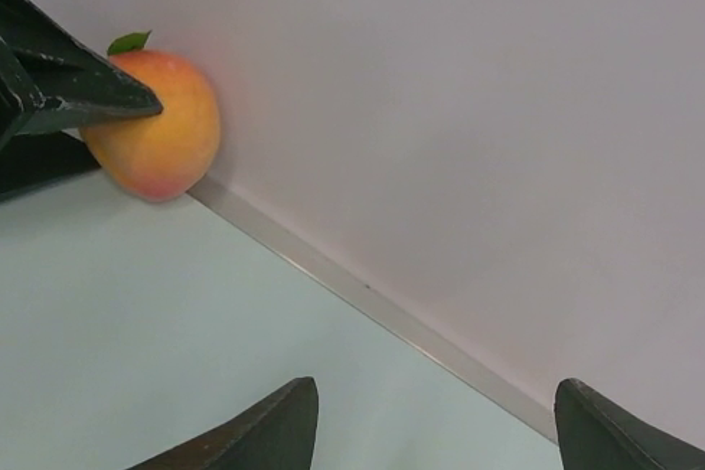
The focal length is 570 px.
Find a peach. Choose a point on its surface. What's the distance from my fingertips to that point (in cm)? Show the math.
Where the fingertips would meet: at (430, 384), depth: about 14.9 cm
Peach: at (154, 156), depth: about 31.3 cm
Ahead = object depth - fingertip depth = 31.3 - 14.9 = 16.4 cm
Right of the fingertips: about -15.3 cm
Down from the fingertips: about -10.8 cm
Total distance = sqrt(ahead^2 + right^2 + down^2) = sqrt(16.4^2 + (-15.3)^2 + (-10.8)^2) = 24.9 cm
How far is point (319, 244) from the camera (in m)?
0.388
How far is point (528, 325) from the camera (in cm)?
38.0
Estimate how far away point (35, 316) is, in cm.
28.2
